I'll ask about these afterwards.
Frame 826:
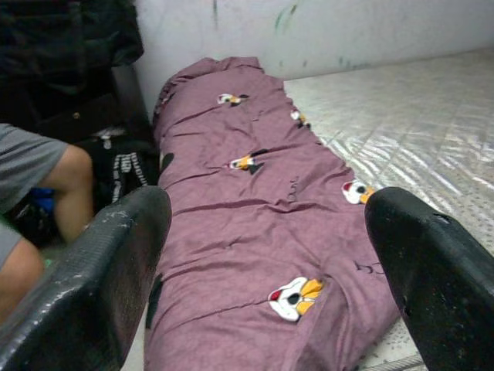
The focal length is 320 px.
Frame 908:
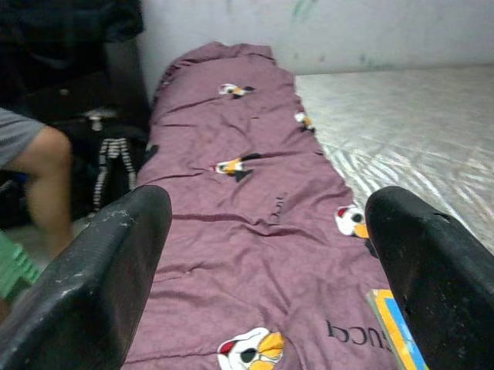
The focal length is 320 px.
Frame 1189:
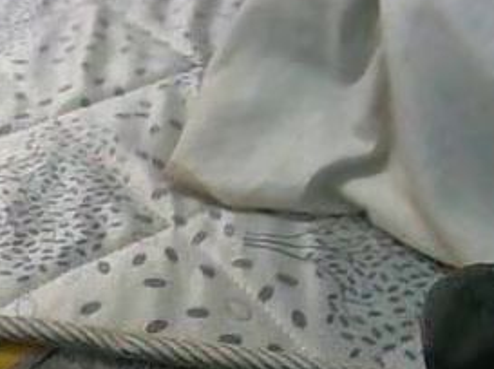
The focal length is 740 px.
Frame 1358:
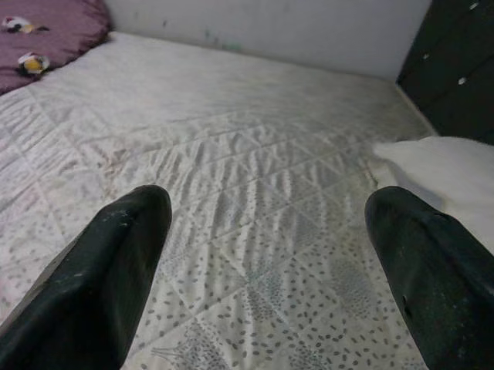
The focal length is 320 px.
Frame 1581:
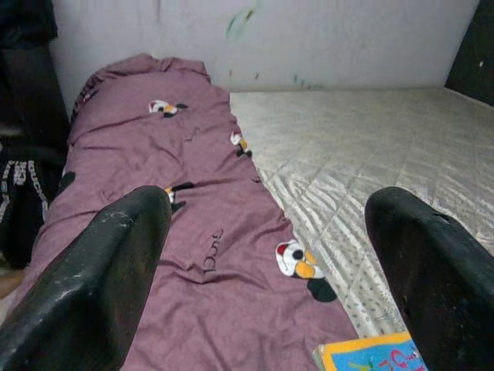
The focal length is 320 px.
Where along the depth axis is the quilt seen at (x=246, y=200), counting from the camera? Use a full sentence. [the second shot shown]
In camera coordinates, the quilt seen at (x=246, y=200) has a depth of 24.2 in.
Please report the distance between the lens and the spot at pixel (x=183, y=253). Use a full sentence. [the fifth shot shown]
From the lens, the spot at pixel (x=183, y=253) is about 20.4 in away.
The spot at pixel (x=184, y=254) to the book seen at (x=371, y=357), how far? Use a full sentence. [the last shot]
Taking depth into account, the spot at pixel (x=184, y=254) and the book seen at (x=371, y=357) are 12.0 in apart.
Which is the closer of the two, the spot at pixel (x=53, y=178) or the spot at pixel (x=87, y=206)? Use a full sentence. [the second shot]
Looking at the spot at pixel (x=53, y=178) and the spot at pixel (x=87, y=206), the camera sits closer to the spot at pixel (x=53, y=178).
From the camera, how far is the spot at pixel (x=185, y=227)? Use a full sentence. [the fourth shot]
The spot at pixel (x=185, y=227) has a depth from the camera of 20.8 in.
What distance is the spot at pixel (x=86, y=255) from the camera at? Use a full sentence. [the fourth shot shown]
Looking through the camera, the spot at pixel (x=86, y=255) is about 2.4 in away.
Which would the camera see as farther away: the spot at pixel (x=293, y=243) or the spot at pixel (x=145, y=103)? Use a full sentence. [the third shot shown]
Of the spot at pixel (x=293, y=243) and the spot at pixel (x=145, y=103), the one sitting further away is the spot at pixel (x=145, y=103).
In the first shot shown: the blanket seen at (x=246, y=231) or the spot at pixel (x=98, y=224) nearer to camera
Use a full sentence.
The blanket seen at (x=246, y=231) and the spot at pixel (x=98, y=224) differ in depth, and the closer of them is the spot at pixel (x=98, y=224).
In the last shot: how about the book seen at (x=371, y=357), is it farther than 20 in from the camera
nope
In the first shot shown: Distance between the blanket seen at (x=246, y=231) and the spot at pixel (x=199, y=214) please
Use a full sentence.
The straight-line distance between the blanket seen at (x=246, y=231) and the spot at pixel (x=199, y=214) is 5.0 in.
